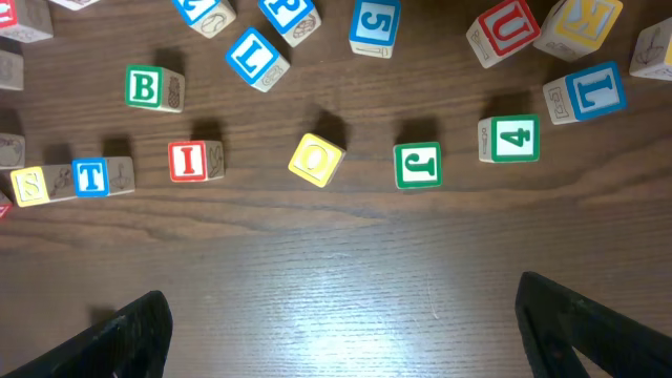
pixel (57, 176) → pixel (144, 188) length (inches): 2.7
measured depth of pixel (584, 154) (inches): 9.5
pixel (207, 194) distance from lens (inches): 11.2
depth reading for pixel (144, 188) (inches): 11.5
